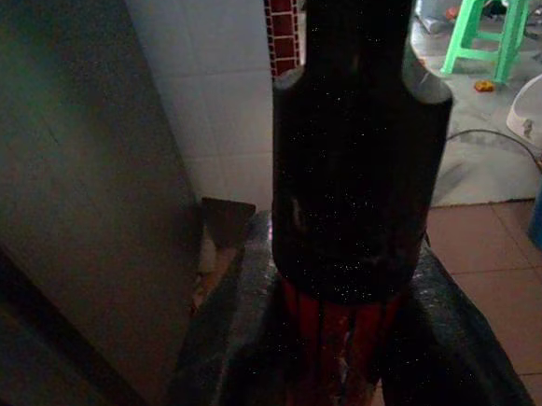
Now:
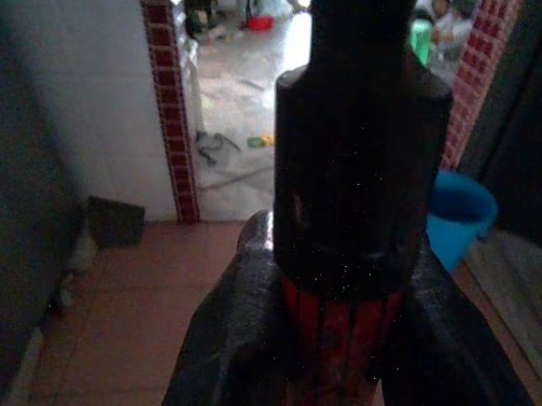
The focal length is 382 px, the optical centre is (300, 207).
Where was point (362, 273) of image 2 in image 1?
on the gripper
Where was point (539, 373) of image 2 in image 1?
out of view
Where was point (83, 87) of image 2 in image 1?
[202, 86]
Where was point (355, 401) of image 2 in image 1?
on the gripper
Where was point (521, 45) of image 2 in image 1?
out of view
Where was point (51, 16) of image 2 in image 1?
[176, 16]
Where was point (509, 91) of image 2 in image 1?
out of view
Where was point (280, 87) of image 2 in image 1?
on the gripper
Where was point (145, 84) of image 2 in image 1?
[263, 78]
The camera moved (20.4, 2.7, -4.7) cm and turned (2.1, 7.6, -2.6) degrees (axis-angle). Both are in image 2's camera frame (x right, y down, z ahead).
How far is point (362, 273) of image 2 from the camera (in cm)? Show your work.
Same point in image 1: it moves with the camera, so can't triangulate
Estimated depth ≈ 5.7 cm
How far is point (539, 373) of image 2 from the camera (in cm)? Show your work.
Same point in image 1: out of view, so can't triangulate
Estimated depth ≈ 94.9 cm
